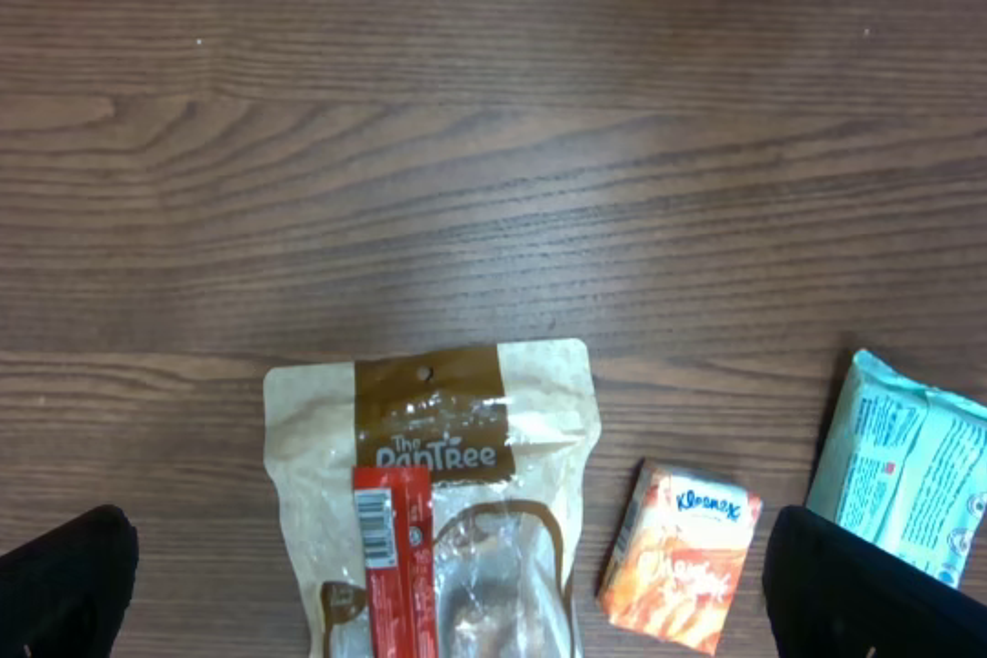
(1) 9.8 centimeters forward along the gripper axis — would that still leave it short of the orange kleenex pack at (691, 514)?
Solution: Yes.
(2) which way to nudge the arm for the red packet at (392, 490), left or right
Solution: Left.
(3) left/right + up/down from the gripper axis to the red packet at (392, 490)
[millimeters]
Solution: Left 20 millimeters, down 100 millimeters.
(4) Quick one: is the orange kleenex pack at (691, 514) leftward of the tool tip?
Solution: No.
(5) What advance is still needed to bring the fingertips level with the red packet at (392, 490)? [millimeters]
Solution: 127 millimeters.
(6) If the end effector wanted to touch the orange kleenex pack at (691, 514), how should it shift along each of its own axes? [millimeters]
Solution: Right 113 millimeters, down 117 millimeters, forward 130 millimeters.
